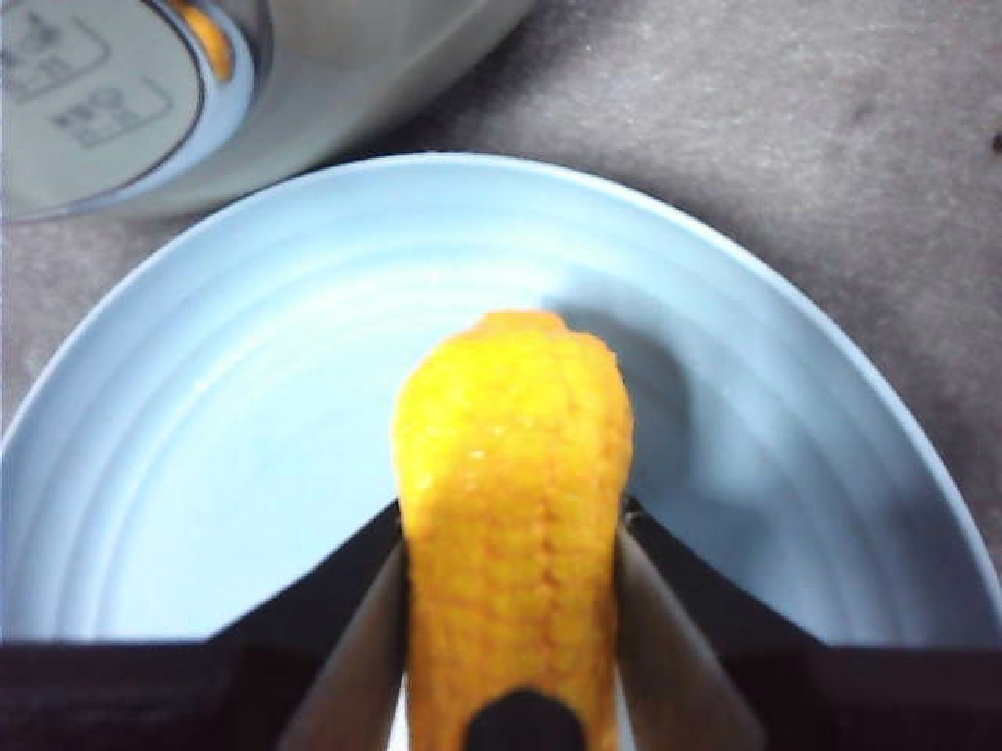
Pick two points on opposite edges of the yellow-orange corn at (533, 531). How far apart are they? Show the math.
Actual size ≈ 3.1 cm
Opposite edges: (404, 531), (614, 531)
Size in pixels = 614 - 404 = 210 px
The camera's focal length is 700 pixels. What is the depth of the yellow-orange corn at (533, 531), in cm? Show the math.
Distance from the camera = focal length * actual size / size in pixels = 700 * 3.1 / 210 = 10.3 cm
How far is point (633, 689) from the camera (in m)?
0.105
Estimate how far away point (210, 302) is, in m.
0.158
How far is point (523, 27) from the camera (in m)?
0.162
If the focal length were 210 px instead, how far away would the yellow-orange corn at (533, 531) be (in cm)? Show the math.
Distance from the camera = focal length * actual size / size in pixels = 210 * 3.1 / 210 = 3.1 cm
